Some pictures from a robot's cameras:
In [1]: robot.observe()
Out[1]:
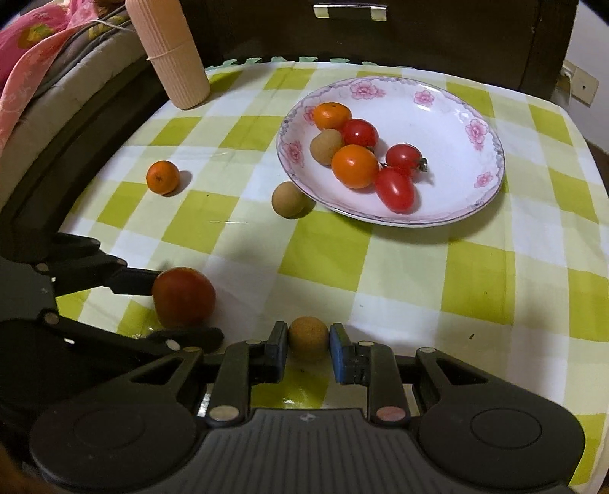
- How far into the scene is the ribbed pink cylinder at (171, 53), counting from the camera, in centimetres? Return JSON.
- {"estimate_cm": 23.0}
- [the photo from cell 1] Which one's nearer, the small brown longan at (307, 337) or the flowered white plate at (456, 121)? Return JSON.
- {"estimate": "small brown longan"}
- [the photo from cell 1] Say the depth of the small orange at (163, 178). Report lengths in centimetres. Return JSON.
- {"estimate_cm": 22.5}
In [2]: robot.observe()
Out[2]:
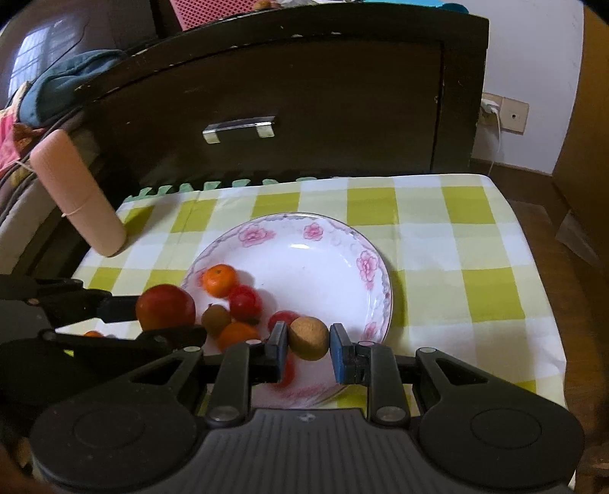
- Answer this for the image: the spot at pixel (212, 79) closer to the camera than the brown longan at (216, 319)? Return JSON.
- {"estimate": false}
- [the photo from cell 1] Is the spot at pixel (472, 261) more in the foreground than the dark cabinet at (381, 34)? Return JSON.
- {"estimate": true}
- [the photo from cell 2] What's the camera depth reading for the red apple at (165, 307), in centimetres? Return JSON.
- {"estimate_cm": 15.9}
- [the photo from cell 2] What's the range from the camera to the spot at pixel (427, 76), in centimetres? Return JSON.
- {"estimate_cm": 21.8}
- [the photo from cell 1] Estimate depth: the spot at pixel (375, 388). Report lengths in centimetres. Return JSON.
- {"estimate_cm": 6.9}
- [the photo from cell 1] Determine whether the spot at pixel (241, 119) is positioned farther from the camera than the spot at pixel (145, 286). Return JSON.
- {"estimate": true}
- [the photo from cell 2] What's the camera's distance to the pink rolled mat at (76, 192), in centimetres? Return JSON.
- {"estimate_cm": 24.2}
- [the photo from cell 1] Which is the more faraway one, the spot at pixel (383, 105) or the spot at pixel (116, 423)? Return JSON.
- {"estimate": "spot at pixel (383, 105)"}
